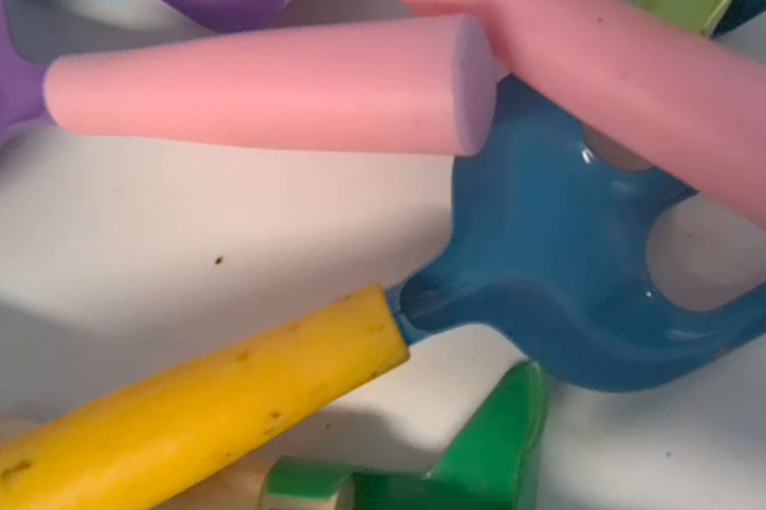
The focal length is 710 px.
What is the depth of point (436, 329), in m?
0.14
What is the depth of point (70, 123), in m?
0.15
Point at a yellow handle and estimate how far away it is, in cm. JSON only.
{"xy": [172, 433], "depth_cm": 13.1}
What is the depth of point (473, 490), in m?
0.15
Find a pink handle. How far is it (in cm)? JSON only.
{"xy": [259, 85], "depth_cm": 13.8}
